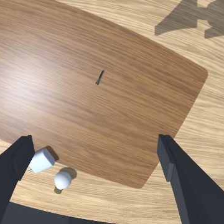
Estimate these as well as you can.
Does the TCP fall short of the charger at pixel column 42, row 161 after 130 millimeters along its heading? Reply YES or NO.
YES.
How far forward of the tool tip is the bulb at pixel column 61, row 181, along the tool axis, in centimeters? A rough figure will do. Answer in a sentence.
Counting only the direction the gripper points, the bulb at pixel column 61, row 181 is ahead of the jaw tips by 20 centimeters.
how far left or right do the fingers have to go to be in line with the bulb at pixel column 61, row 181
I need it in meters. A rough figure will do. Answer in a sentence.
The left/right gap between the gripper fingers and the bulb at pixel column 61, row 181 measures 0.08 meters to the left.
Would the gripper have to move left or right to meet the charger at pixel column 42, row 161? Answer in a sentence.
In this image, the charger at pixel column 42, row 161 sits on the gripper's left.
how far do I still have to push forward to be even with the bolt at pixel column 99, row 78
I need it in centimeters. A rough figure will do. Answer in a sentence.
The remaining forward travel before the fingers are even with the bolt at pixel column 99, row 78 is 24 centimeters.
